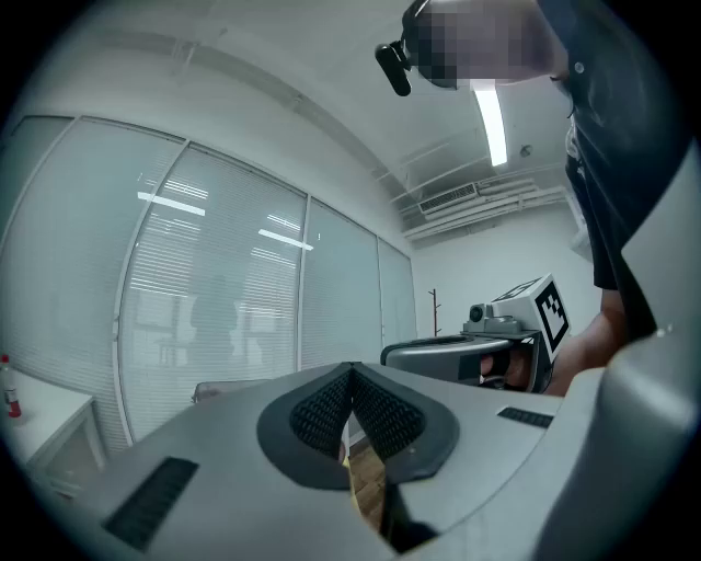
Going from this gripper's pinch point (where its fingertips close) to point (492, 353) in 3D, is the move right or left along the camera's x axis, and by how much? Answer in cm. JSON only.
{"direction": "right", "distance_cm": 11.5}

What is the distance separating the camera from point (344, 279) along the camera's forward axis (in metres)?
1.592

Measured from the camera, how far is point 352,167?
2.102 meters

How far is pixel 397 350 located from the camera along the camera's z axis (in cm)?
14.3

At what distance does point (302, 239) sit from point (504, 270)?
10.043 feet

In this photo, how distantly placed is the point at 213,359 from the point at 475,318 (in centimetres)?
113.0

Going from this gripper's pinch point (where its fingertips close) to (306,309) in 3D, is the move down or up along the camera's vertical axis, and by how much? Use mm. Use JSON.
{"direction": "down", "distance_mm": 151}

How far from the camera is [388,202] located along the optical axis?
2.726 m

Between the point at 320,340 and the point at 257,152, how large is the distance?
1.670 metres

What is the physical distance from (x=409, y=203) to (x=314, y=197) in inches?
86.27

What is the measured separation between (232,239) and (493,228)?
12.193ft

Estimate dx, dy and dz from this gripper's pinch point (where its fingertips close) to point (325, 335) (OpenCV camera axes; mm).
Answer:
(-211, 381, 1198)

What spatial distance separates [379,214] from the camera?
7.786 feet

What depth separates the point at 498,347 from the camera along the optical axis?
4.21 inches

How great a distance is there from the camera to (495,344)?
0.109 metres

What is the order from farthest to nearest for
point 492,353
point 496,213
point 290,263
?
point 496,213 > point 290,263 > point 492,353

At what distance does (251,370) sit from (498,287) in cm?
331.3

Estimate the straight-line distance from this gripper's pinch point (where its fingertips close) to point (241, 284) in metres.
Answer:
1.061

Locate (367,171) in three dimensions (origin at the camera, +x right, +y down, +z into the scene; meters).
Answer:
(0.274, -1.825, 2.406)

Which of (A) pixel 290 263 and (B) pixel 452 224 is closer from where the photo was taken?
(A) pixel 290 263

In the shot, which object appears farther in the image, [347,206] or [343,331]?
[347,206]

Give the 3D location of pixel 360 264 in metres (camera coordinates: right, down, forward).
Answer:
(0.113, -0.201, 1.823)

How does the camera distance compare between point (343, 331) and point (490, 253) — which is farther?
point (490, 253)

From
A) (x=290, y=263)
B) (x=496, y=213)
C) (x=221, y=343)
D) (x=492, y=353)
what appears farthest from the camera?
(x=496, y=213)

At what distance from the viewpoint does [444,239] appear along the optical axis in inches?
113.00

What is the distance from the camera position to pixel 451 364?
0.116 metres

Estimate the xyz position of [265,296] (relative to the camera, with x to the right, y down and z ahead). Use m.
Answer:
(-0.561, 0.090, 1.021)
